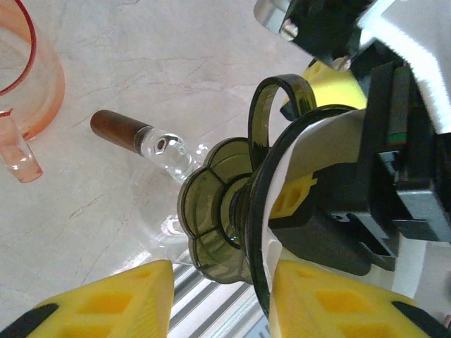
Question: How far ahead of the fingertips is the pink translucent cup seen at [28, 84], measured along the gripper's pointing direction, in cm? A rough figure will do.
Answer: 16 cm.

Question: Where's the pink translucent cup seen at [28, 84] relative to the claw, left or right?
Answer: It's left for the pink translucent cup seen at [28, 84].

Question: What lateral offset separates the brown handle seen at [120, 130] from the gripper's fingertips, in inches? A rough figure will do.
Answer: Around 3 in to the left.

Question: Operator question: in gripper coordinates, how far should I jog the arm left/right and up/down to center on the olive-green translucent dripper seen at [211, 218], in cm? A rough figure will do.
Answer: In the gripper's own frame, pointing the fingers straight at the olive-green translucent dripper seen at [211, 218] calls for a shift of 1 cm to the left and 3 cm down.

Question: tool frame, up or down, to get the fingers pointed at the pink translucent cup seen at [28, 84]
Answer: To aim directly at the pink translucent cup seen at [28, 84], the end effector must shift, in its own frame, up.

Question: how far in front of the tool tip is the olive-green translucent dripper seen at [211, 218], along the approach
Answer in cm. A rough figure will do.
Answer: Estimated 7 cm.

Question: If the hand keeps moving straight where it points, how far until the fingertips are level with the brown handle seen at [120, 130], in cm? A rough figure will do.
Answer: The brown handle seen at [120, 130] is 11 cm ahead.

